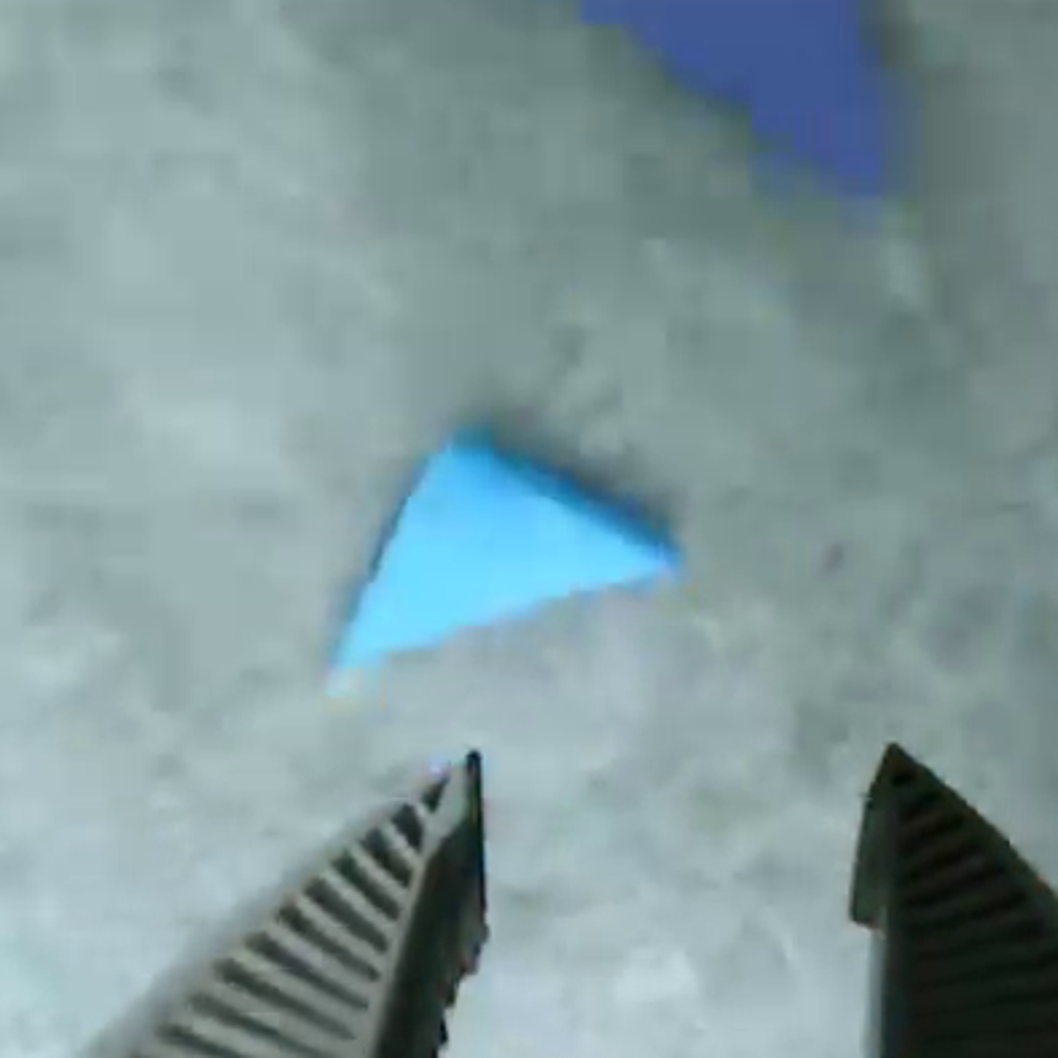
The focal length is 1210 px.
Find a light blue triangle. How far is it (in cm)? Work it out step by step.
Position in the image: (487, 541)
Opposite edges: (452, 432), (508, 615)
Span in the image = sqrt((508 - 452)^2 + (615 - 432)^2) = 191 px
Physical span ≈ 2.6 cm
Depth = focal length * physical span / span in the image = 1210 * 2.6 / 191 = 16.5 cm
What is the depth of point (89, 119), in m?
0.146
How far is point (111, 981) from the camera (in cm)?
19.1
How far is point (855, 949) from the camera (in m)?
0.193
